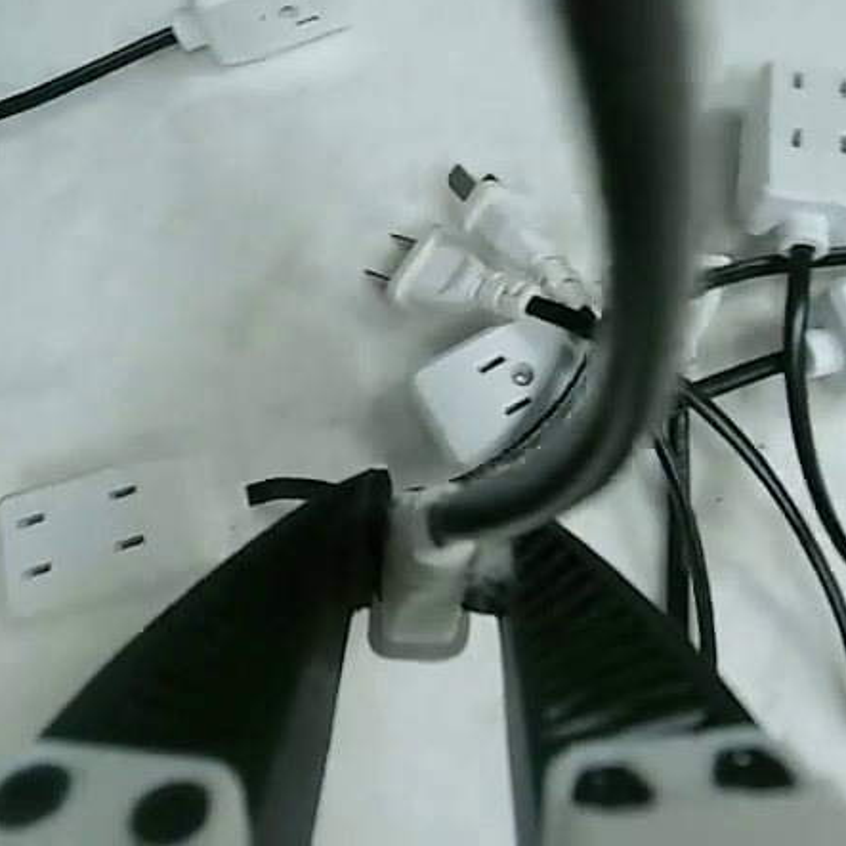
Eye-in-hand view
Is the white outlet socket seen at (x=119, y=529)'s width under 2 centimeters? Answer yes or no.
no
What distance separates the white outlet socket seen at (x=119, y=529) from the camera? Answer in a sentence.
The white outlet socket seen at (x=119, y=529) is at a depth of 21.9 centimeters.
